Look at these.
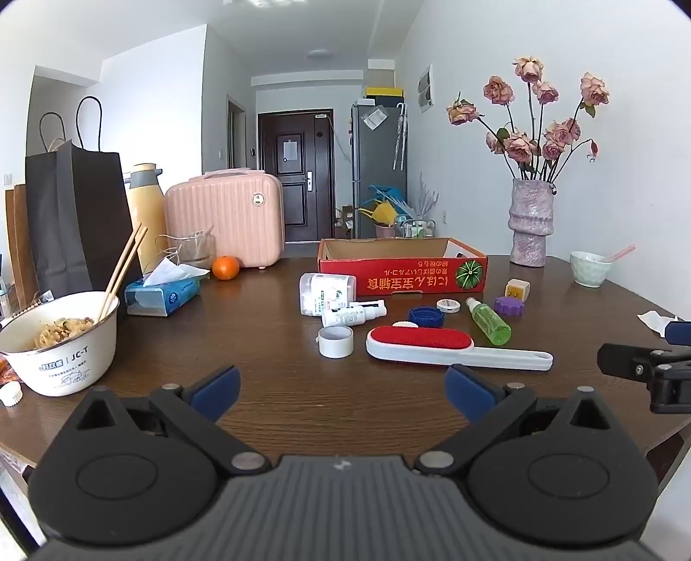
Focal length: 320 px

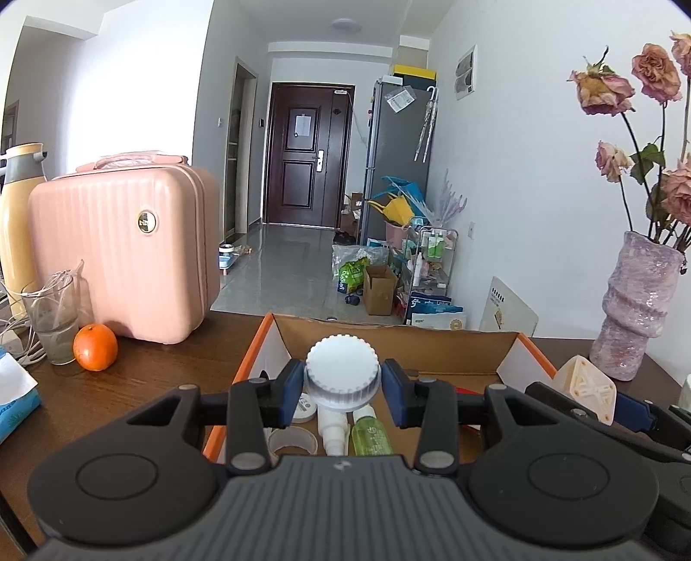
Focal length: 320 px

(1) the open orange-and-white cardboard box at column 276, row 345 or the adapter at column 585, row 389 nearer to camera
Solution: Between the open orange-and-white cardboard box at column 276, row 345 and the adapter at column 585, row 389, the one closer to the camera is the adapter.
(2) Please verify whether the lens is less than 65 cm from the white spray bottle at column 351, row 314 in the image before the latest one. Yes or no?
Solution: Yes.
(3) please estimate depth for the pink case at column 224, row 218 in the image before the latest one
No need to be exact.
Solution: Seen from the camera, the pink case at column 224, row 218 in the image before the latest one lies at a depth of 74 cm.
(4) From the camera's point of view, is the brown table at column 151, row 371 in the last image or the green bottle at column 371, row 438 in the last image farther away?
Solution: Of the pair the green bottle at column 371, row 438 in the last image and the brown table at column 151, row 371 in the last image, the one farther out is the brown table.
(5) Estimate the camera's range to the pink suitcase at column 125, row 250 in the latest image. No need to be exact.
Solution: The pink suitcase at column 125, row 250 in the latest image appears at a camera distance of 33 cm.
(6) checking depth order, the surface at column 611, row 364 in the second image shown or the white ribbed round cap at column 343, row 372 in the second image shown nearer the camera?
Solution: Comparing the surface at column 611, row 364 in the second image shown and the white ribbed round cap at column 343, row 372 in the second image shown, the smaller distance from the camera belongs to the white ribbed round cap at column 343, row 372 in the second image shown.
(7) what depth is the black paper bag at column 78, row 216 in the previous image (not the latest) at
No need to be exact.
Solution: Along the camera's viewing axis, the black paper bag at column 78, row 216 in the previous image (not the latest) is 35 cm out.
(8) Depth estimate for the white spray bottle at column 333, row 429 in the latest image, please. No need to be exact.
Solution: From the lens, the white spray bottle at column 333, row 429 in the latest image is about 27 cm away.
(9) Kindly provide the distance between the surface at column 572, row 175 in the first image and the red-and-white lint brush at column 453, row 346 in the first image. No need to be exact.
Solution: The actual distance between the surface at column 572, row 175 in the first image and the red-and-white lint brush at column 453, row 346 in the first image is close to 86 cm.
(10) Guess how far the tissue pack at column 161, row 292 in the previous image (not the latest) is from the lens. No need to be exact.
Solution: The distance from the camera to the tissue pack at column 161, row 292 in the previous image (not the latest) is 50 cm.
